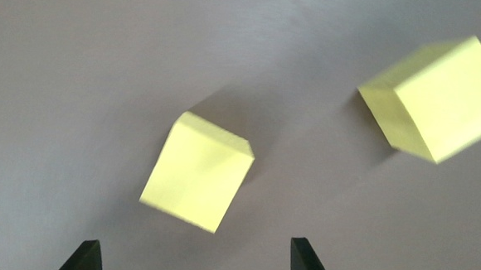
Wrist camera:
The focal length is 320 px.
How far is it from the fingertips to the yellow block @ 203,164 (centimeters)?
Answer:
7
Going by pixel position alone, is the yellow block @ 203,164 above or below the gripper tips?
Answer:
above
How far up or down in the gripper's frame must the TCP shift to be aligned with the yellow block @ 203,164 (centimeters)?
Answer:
up by 3
